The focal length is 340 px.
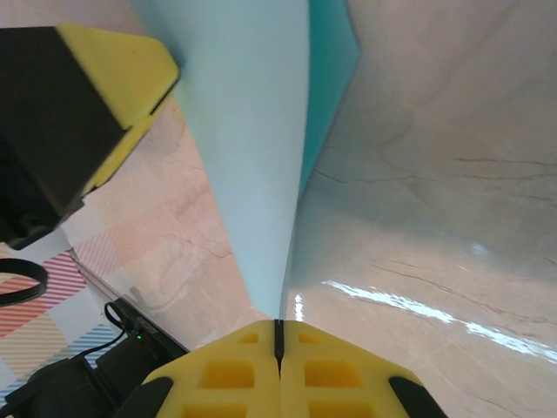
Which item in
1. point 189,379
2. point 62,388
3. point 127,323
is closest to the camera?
point 189,379

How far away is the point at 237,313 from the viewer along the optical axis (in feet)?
0.722

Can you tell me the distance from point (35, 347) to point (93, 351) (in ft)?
0.949

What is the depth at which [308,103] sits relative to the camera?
10.6 cm

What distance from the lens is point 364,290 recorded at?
129 millimetres

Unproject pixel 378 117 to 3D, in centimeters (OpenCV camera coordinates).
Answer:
(2.9, -2.5, 9.4)

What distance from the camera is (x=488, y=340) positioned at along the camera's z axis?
10.2cm

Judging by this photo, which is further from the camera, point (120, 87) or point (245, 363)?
point (120, 87)

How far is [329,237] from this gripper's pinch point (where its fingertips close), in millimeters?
48

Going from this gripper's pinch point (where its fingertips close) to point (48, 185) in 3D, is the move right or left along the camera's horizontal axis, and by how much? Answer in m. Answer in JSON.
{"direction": "left", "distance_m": 0.073}

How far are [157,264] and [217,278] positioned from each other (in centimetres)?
9.7

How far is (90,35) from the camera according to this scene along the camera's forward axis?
10.8cm

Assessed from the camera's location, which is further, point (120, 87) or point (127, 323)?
point (127, 323)

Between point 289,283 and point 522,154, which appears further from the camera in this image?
point 289,283

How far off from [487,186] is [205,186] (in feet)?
0.416

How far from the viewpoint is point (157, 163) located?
20.0cm

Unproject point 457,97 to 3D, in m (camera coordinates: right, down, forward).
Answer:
(0.042, -0.026, 0.078)

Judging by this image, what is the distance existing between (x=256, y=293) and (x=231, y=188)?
0.065m

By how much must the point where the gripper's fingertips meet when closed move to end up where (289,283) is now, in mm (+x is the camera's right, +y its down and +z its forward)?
(6, 0, 69)

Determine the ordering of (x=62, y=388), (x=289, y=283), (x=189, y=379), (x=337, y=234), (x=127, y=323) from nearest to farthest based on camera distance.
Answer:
(x=189, y=379), (x=337, y=234), (x=289, y=283), (x=62, y=388), (x=127, y=323)

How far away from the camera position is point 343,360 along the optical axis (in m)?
0.068

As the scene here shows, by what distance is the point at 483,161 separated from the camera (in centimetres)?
8.1

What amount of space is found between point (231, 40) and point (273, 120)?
30mm

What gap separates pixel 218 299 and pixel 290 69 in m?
0.168

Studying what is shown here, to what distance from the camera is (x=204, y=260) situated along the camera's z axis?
0.713 ft

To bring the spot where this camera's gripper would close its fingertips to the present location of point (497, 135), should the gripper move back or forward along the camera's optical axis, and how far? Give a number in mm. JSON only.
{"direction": "back", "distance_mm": 17}

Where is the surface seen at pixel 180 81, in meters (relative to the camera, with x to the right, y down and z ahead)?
(-0.040, -0.055, 0.146)
